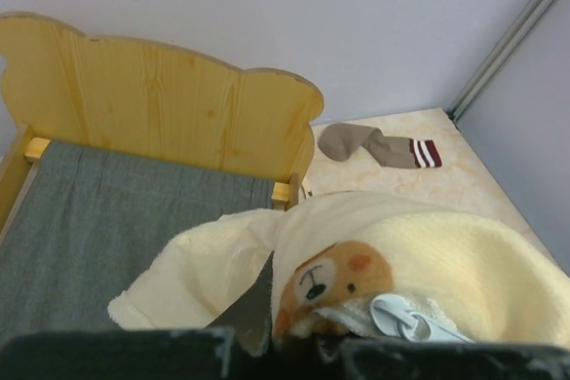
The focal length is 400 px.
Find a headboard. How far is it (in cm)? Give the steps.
Pixel: (134, 96)
Endpoints: (6, 68), (313, 138)
Apparent span = sqrt((313 - 6)^2 + (138 - 68)^2) = 315 px
True span: about 36.0 cm
Depth = focal length * true span / apparent span = 400 * 36.0 / 315 = 45.7 cm
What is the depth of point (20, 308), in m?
0.428
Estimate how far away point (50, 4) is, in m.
0.427
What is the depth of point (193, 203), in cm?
54.2
